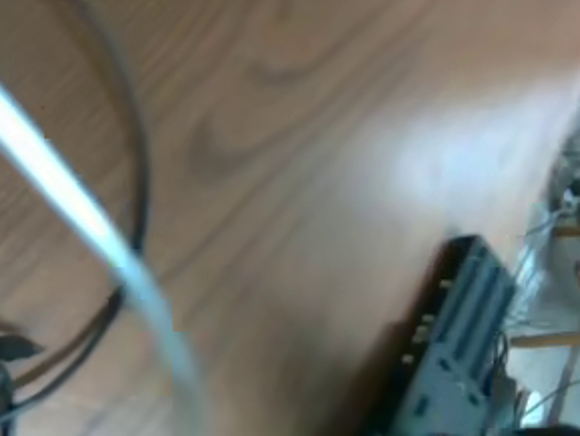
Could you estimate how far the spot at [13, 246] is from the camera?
About 29.7cm from the camera.
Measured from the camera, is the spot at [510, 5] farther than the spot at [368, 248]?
yes
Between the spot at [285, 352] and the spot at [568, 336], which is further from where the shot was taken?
My answer is the spot at [568, 336].
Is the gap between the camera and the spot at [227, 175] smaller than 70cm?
yes
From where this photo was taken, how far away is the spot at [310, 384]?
Somewhere near 40.3cm.
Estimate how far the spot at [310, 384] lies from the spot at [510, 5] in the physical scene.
Around 41.3cm, point to point.
